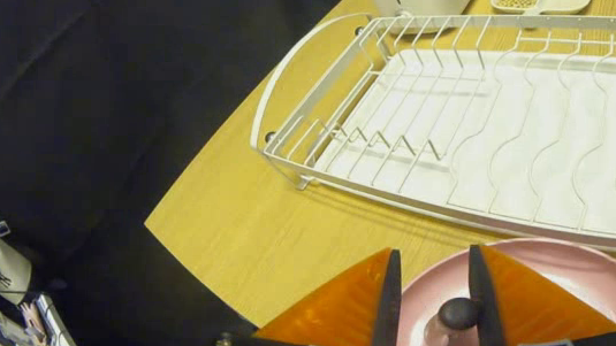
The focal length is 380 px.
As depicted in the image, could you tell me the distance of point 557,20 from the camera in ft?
0.921

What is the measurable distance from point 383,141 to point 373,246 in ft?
0.455

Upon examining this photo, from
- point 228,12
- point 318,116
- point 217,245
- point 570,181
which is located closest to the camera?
point 570,181

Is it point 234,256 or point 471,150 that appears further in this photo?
point 234,256

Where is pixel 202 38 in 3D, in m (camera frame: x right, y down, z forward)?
(-0.288, -0.363, 0.879)

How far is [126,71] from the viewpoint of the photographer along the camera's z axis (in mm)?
797

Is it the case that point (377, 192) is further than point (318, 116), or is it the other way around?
point (318, 116)

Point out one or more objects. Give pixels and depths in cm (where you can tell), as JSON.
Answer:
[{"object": "dark round-ended spoon handle", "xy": [455, 317]}, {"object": "round pink plate", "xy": [595, 279], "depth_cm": 20.2}]

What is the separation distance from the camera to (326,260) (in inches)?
14.05

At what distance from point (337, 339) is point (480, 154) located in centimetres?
28.9

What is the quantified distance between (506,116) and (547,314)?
305 mm

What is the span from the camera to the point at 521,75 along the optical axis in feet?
1.165

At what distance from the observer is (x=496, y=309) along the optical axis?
9.6cm

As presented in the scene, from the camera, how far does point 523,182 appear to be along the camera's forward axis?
0.286 meters

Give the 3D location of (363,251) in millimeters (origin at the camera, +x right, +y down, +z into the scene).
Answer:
(47, 83, 340)

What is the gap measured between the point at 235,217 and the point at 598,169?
40.4 centimetres

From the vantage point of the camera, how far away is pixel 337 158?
16.97 inches

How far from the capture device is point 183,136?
946 millimetres
